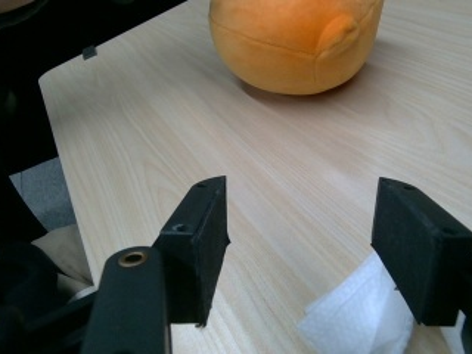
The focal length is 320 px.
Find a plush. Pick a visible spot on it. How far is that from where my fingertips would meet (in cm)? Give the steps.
Where the fingertips would meet: at (295, 195), depth ≈ 11.2 cm
Plush: at (294, 44), depth ≈ 22.4 cm
Forward = object depth - fingertip depth = 22.4 - 11.2 = 11.2 cm
Right of the fingertips ≈ 0.8 cm
Down from the fingertips ≈ -9.9 cm
Total distance = √(forward² + right² + down²) = √(11.2² + 0.8² + (-9.9)²) = 15.0 cm
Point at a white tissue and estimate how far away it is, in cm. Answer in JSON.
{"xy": [357, 320], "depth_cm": 15.3}
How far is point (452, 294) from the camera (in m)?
0.070
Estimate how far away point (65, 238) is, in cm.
36.6
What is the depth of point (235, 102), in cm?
31.1
